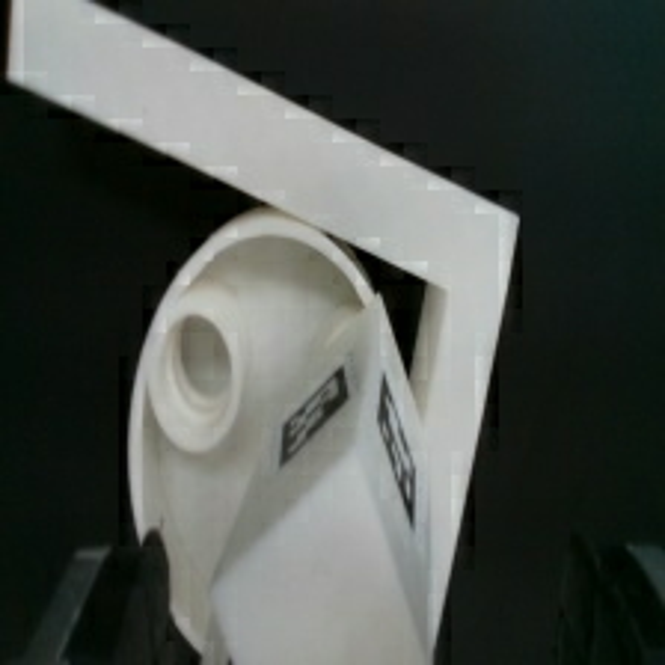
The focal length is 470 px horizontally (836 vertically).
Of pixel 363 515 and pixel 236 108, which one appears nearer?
pixel 363 515

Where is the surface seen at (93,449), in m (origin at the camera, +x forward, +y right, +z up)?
(0.196, -0.101, -0.029)

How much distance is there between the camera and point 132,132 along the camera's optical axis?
15.3 cm

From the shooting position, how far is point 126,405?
7.63 inches

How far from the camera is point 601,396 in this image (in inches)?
7.95

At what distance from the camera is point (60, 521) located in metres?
0.199

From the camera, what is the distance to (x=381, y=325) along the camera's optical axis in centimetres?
14.2

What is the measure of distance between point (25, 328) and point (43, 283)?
0.013 metres

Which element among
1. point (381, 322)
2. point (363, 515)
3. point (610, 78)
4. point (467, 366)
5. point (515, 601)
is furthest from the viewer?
point (515, 601)

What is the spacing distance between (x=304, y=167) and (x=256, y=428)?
66 millimetres

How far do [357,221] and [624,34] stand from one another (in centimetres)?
11.8

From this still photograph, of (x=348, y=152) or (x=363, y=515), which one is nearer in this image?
(x=363, y=515)

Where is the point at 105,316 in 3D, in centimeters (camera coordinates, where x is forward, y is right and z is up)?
(18.9, -9.3, 0.3)

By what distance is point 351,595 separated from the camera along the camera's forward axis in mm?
96

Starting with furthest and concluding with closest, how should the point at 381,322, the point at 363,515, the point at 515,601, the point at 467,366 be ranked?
the point at 515,601, the point at 467,366, the point at 381,322, the point at 363,515

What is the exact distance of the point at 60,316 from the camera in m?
0.189

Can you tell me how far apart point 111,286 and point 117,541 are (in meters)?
0.062

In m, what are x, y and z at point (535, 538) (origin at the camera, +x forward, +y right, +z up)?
(0.209, 0.088, -0.053)

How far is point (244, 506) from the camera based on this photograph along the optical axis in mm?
113

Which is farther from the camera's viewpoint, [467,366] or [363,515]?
[467,366]

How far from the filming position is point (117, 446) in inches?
7.71

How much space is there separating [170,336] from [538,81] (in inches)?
5.95

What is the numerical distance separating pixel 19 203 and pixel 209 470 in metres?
0.094
